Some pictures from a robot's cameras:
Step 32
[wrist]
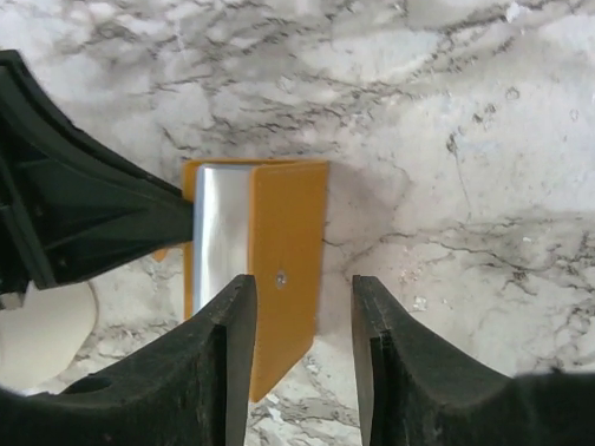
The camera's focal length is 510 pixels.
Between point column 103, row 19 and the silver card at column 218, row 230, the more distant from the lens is point column 103, row 19.
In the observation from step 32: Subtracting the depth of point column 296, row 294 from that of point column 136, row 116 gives 7.6 cm.
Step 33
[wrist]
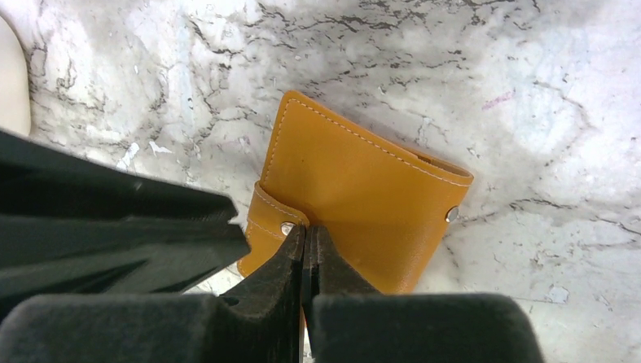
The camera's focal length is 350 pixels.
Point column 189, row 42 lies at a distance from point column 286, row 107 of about 6.8 cm.
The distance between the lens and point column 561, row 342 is 13.5 cm.
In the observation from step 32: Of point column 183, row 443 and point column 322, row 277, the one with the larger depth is point column 322, row 277.
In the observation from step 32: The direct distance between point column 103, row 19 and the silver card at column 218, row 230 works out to 18.8 cm.
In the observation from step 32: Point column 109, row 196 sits 24.6 cm from the camera.
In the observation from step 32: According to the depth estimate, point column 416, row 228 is 26.3 cm from the camera.
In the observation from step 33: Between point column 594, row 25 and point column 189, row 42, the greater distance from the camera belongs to point column 189, row 42.
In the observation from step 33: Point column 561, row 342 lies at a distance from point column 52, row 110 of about 32.4 cm.
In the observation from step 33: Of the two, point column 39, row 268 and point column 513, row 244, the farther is point column 513, row 244.
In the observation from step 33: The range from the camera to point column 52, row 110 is 24.7 cm.
